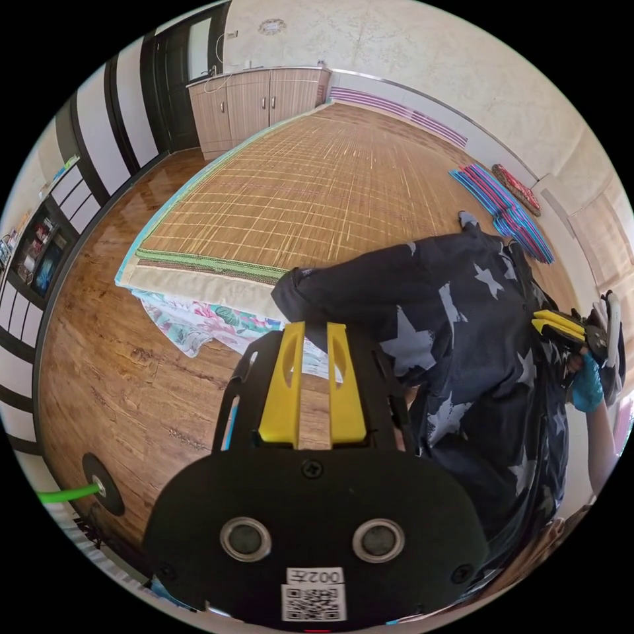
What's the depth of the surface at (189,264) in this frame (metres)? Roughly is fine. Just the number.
0.29
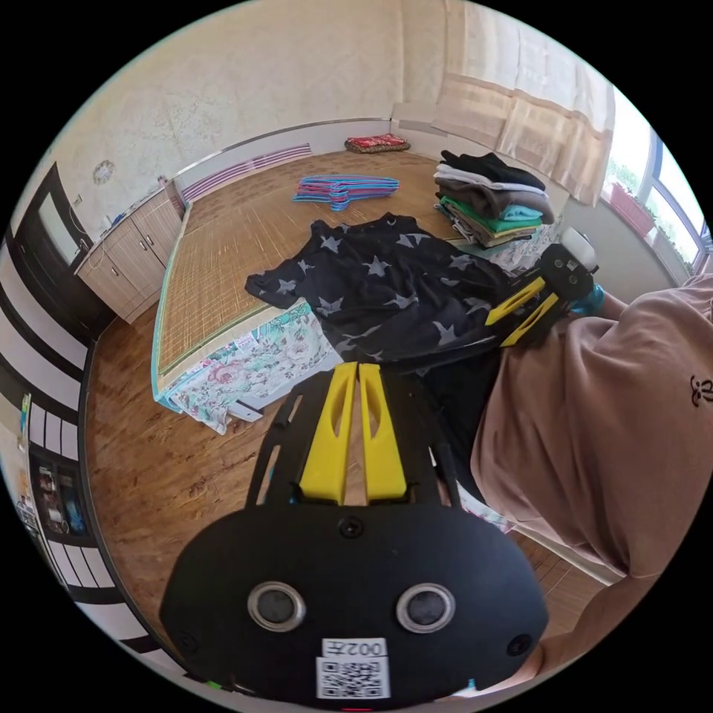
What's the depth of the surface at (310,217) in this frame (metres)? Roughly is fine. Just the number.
1.06
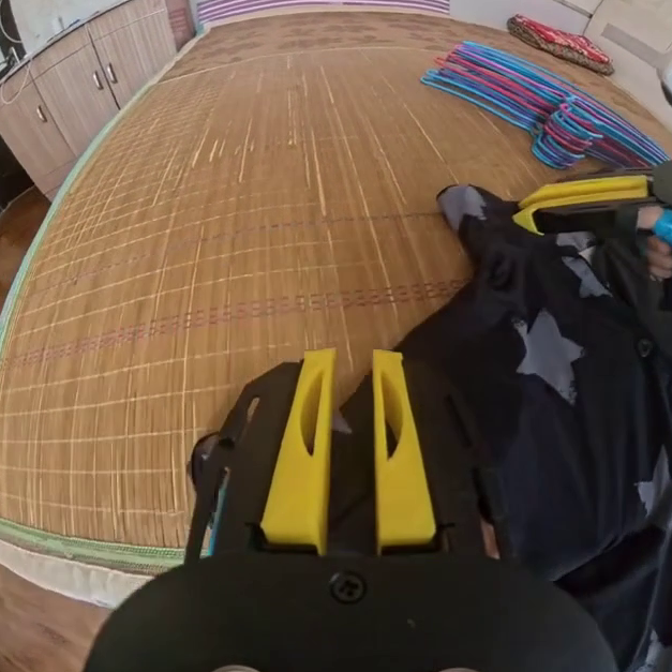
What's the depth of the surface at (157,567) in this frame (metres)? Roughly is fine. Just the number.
0.23
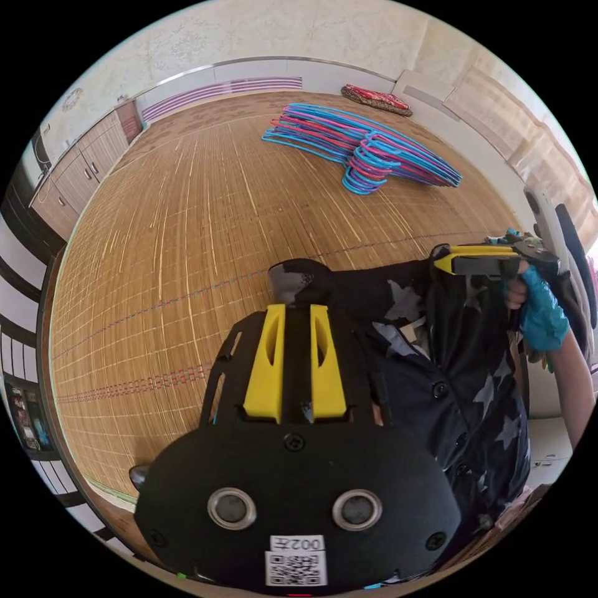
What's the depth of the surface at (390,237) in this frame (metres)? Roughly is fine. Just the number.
0.37
